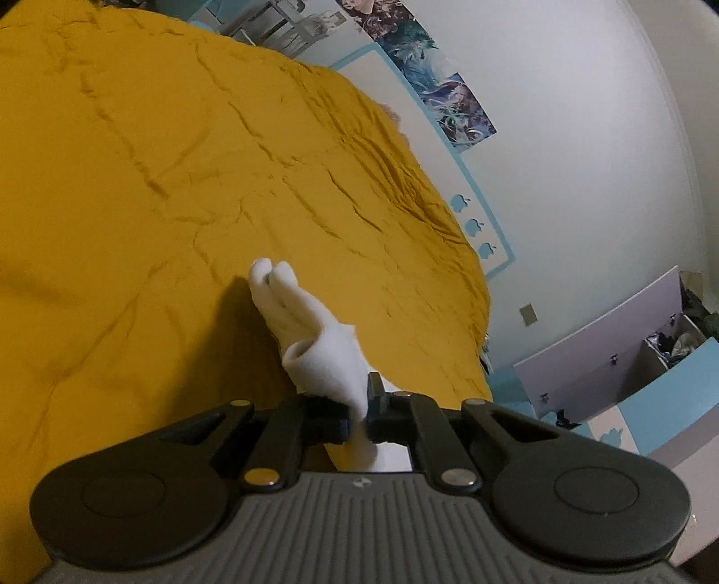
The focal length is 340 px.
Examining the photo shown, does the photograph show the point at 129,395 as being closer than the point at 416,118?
Yes

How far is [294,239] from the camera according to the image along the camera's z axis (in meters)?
0.484

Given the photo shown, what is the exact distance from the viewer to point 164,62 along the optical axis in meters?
0.342

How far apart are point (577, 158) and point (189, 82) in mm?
2184

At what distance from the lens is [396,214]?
144.1cm

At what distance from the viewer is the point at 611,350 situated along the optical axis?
6.031 ft

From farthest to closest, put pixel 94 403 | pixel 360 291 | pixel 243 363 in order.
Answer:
1. pixel 360 291
2. pixel 243 363
3. pixel 94 403

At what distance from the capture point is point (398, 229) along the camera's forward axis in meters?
1.317

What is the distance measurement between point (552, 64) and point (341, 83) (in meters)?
1.370

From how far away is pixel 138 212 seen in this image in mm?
240

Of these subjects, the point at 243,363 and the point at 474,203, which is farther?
the point at 474,203

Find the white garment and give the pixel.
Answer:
(315, 333)

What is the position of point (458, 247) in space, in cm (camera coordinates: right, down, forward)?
(54.3, -30.3, 176.4)

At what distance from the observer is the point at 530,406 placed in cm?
204.1

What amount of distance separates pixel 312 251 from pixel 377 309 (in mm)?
184

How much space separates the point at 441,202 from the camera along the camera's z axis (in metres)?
1.657

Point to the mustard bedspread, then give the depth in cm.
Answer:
(189, 189), 31.6 cm

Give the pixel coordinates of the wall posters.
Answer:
[443, 97]

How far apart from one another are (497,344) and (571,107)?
5.873ft

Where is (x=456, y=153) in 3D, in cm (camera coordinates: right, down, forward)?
(58.3, -89.0, 180.8)
